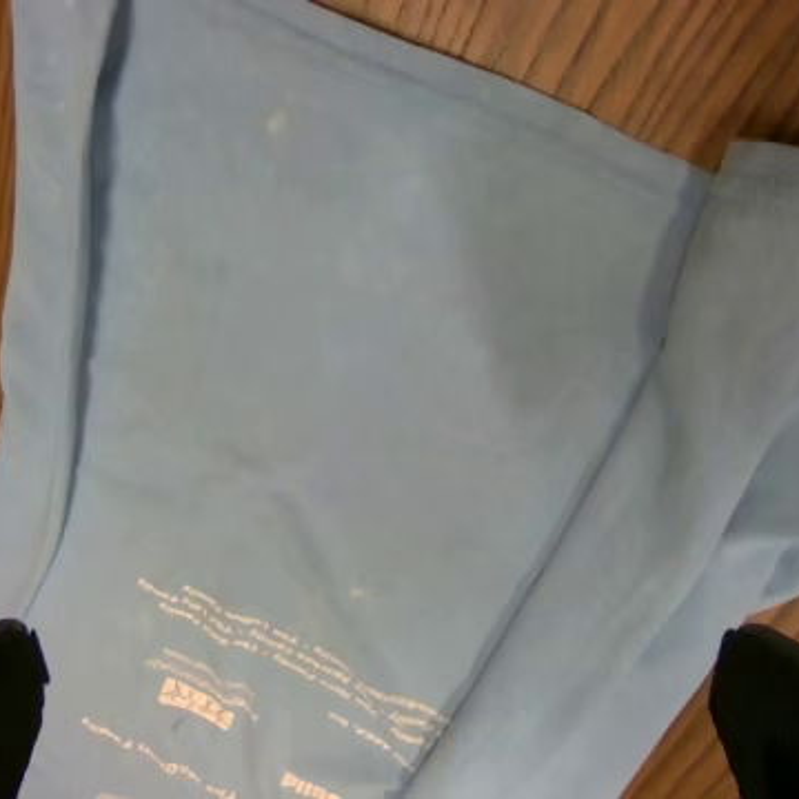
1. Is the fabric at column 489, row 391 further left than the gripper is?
Nope.
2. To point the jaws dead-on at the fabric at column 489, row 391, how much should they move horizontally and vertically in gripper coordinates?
1.5 inches right; 1.2 inches down.
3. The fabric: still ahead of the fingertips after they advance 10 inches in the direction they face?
Nope.
